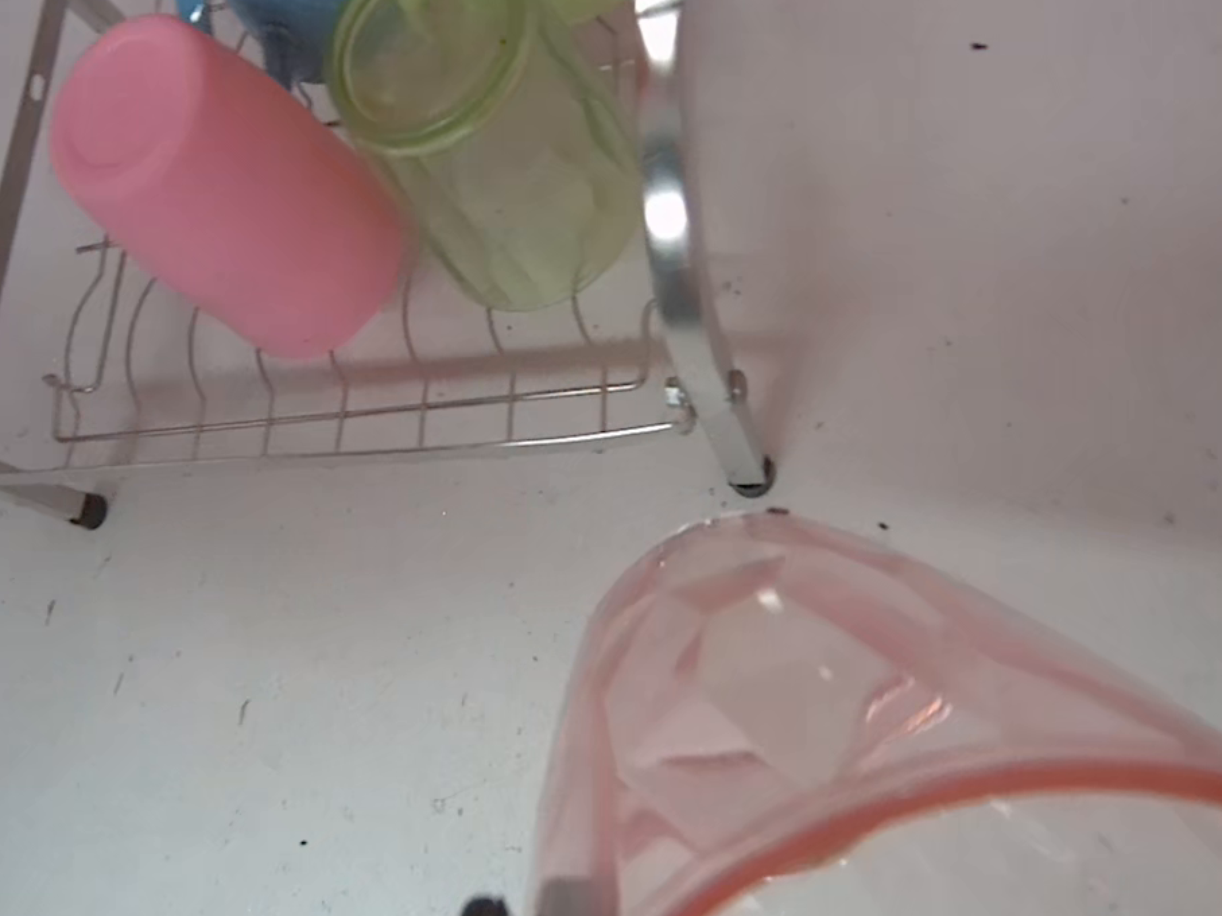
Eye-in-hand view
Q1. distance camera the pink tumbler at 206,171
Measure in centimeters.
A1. Around 26.3 cm.

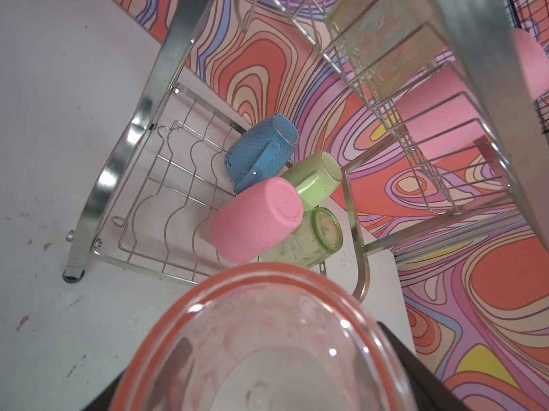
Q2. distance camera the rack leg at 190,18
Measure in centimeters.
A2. Around 12.8 cm.

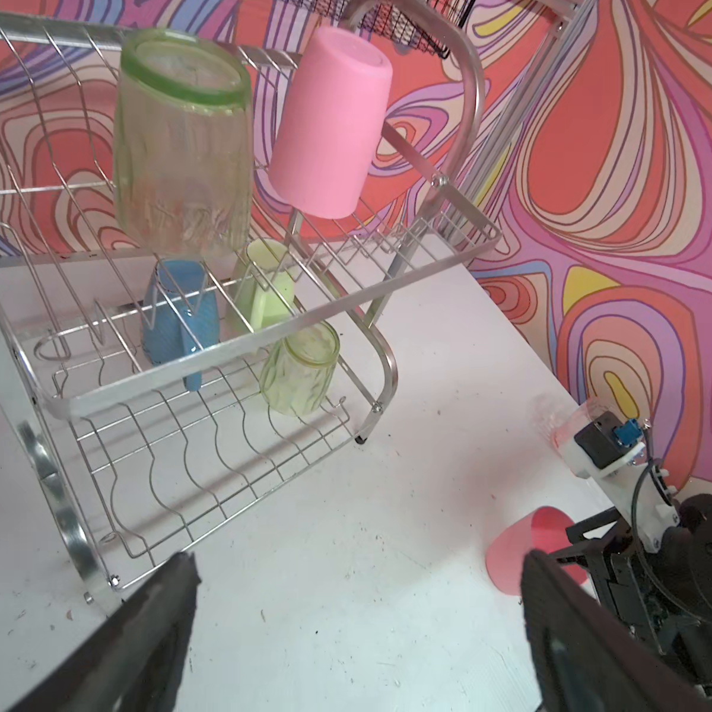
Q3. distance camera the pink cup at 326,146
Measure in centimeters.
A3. Around 27.7 cm.

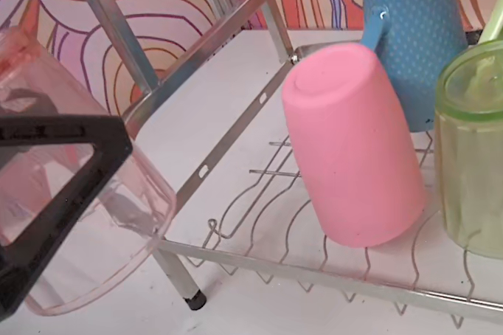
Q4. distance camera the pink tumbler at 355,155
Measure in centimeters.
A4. Around 28.6 cm.

